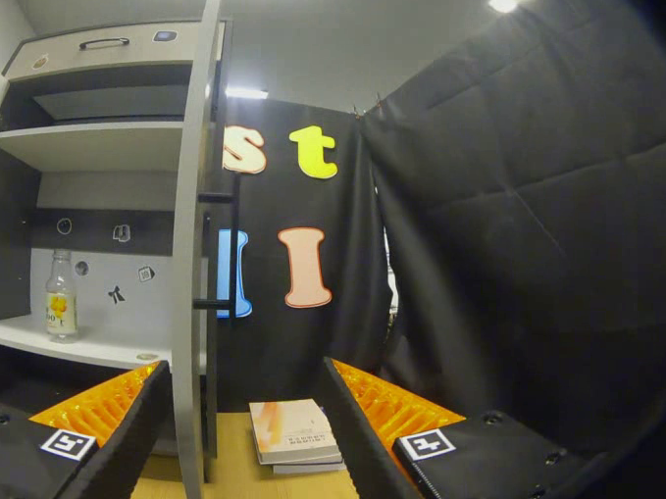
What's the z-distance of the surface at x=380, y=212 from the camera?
124.3cm
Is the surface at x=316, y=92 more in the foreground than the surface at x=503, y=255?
No
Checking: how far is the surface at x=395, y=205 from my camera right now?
115.9cm
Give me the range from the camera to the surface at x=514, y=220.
68.6cm
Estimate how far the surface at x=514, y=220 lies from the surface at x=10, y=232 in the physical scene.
124.0cm
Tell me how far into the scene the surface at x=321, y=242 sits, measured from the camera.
113.4cm
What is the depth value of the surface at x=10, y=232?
43.5cm
